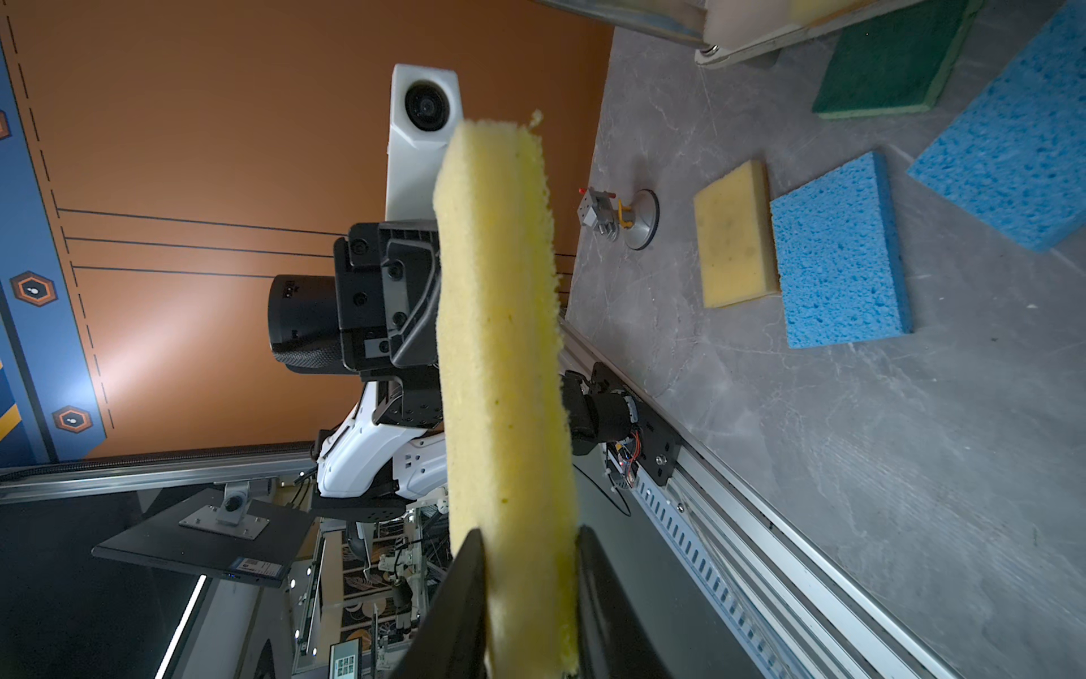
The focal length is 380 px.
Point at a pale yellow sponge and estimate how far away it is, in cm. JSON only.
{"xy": [733, 201], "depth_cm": 35.6}
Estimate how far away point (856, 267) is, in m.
0.27
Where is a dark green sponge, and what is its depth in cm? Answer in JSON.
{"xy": [895, 55], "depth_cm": 24.5}
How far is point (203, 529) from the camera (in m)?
0.62
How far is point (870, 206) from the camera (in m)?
0.26
